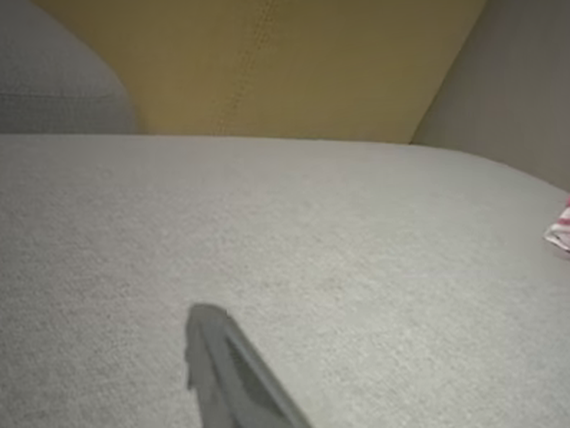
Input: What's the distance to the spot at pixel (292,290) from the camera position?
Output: 30.5 centimeters
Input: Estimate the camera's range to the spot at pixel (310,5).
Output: 64.6 centimeters
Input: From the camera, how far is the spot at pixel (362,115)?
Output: 76.9 centimeters
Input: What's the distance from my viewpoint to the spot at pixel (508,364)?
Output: 32.6 centimeters
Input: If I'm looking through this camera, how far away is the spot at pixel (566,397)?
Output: 32.4 centimeters
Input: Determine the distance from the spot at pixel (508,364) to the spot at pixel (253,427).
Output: 26.2 centimeters
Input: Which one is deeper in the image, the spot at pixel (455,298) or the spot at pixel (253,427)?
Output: The spot at pixel (455,298)
